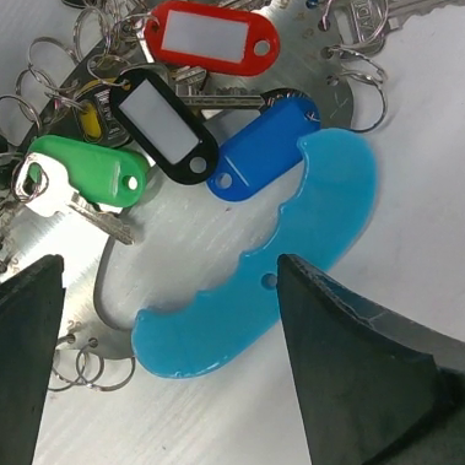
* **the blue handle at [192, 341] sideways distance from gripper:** right: 0.3 in
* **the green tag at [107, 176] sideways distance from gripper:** left: 0.9 in
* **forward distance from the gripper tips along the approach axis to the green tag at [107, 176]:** 1.5 in
